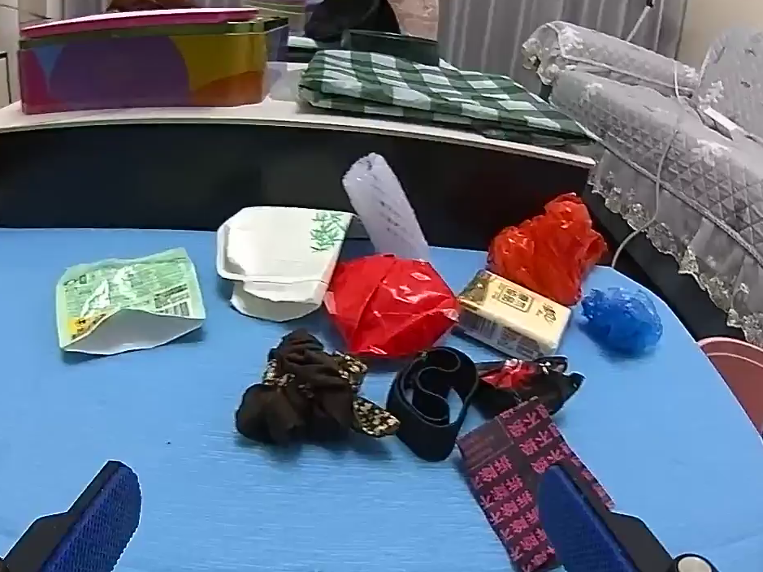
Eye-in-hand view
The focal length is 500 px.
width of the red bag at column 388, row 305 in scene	7.9 cm.
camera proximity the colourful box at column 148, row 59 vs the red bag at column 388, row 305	The red bag.
